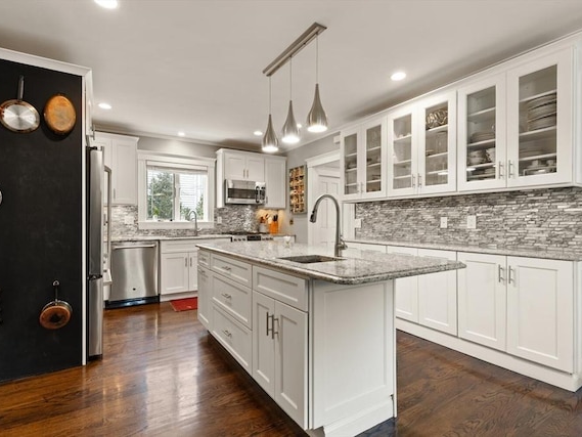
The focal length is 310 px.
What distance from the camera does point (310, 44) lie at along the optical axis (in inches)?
96.5

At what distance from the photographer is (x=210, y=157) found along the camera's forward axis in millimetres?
5430

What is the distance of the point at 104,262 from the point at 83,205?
2.54ft

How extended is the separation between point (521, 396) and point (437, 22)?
2.57m

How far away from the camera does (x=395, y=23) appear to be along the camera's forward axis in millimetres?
2196

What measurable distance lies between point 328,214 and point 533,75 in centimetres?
345

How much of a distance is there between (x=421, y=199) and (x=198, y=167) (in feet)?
11.8

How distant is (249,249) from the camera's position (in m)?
2.44

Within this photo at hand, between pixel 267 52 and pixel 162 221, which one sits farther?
pixel 162 221

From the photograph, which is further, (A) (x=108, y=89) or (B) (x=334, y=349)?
(A) (x=108, y=89)

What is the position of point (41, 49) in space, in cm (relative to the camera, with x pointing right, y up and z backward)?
(-201, 136, -245)

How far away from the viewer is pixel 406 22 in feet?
7.17

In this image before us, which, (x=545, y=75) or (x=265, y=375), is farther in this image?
(x=545, y=75)

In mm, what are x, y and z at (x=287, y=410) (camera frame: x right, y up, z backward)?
(-18, -1027, -1663)

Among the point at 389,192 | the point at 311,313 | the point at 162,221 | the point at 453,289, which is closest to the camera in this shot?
the point at 311,313

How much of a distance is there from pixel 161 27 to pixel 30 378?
2.73 m

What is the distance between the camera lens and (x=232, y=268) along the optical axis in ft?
7.71

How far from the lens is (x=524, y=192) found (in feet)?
8.79

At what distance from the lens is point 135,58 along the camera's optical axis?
2.63m

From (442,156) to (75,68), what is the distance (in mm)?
3286

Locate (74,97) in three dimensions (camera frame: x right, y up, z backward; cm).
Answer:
(-171, 95, -241)

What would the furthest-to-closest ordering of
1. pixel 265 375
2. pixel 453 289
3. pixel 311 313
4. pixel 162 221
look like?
pixel 162 221 → pixel 453 289 → pixel 265 375 → pixel 311 313

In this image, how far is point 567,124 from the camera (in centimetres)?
223
